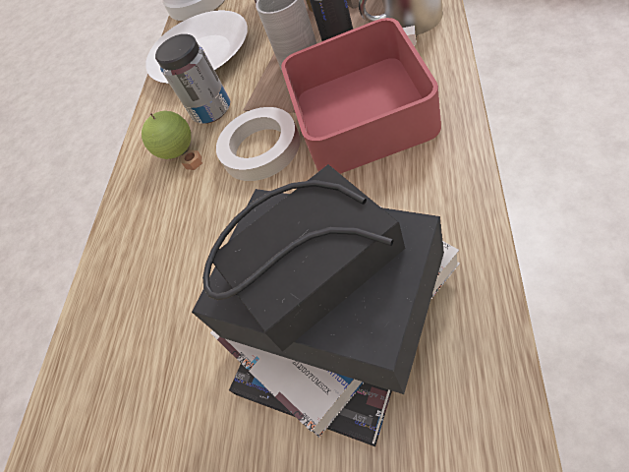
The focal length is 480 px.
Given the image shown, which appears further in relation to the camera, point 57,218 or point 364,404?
point 57,218

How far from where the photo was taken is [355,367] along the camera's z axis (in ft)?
1.249

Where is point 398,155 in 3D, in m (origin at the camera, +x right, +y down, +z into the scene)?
(0.105, -0.100, 0.601)

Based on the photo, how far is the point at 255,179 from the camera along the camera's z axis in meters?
0.644

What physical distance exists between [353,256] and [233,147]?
1.224 ft

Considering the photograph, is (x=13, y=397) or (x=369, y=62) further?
(x=13, y=397)

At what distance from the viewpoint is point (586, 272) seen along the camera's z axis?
131.1 cm

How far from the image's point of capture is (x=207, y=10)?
0.915 m

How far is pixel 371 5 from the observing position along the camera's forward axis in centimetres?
79.1

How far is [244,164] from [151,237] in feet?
0.517

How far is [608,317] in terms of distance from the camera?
4.047 feet

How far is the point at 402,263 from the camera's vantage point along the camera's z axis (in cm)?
39.6

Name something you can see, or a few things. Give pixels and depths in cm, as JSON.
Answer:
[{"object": "box", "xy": [311, 263], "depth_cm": 37.1}, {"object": "bin", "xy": [360, 92], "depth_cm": 67.8}, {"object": "jar", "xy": [193, 78], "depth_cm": 67.0}, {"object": "mug", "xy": [286, 26], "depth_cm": 67.2}]

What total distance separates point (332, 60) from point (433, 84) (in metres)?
0.184

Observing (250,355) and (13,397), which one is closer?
(250,355)

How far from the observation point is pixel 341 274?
36.5 cm

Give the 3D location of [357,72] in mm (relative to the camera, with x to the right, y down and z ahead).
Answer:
(63, -240, 705)

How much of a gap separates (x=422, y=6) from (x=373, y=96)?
0.496 ft
